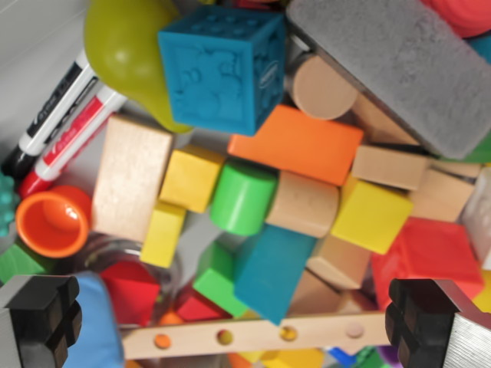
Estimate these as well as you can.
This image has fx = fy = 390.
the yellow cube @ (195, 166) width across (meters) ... 0.036
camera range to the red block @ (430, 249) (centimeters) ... 28.0
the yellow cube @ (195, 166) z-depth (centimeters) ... 27.3
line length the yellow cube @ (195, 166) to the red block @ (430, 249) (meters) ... 0.178
